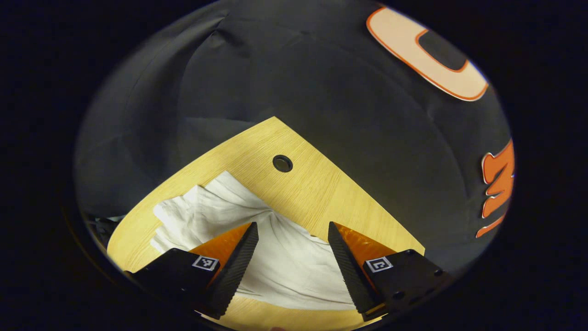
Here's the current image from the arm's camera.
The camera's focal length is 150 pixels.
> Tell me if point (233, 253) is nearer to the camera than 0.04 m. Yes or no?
No
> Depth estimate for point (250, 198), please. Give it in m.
0.310 m
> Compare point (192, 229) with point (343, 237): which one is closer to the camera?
Point (343, 237)
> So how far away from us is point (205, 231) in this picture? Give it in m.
0.223 m
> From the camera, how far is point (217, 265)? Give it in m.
0.060 m
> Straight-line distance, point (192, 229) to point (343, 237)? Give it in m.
0.269 m
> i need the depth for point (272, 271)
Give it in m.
0.239 m
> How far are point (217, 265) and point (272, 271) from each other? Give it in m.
0.254 m
